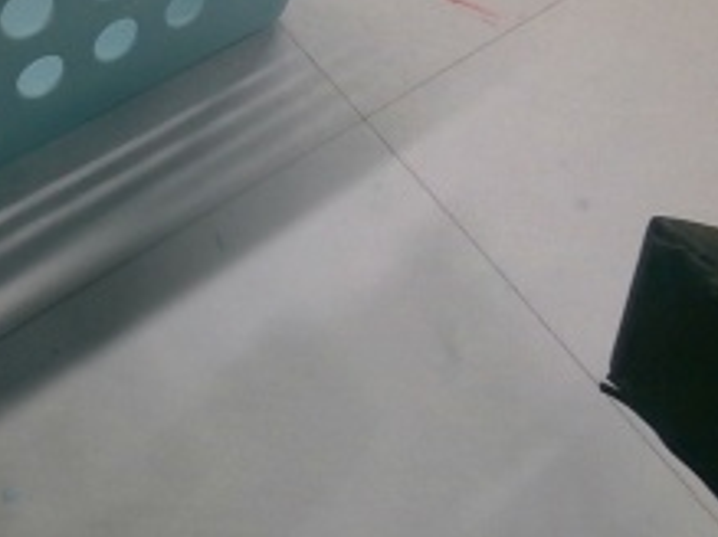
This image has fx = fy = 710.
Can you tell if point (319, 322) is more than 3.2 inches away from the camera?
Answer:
Yes.
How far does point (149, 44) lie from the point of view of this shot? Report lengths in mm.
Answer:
130
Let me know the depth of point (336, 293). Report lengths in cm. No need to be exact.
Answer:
14
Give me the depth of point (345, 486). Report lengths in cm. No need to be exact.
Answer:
12
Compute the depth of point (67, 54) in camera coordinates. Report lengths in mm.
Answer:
115
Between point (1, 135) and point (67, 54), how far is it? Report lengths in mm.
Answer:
21
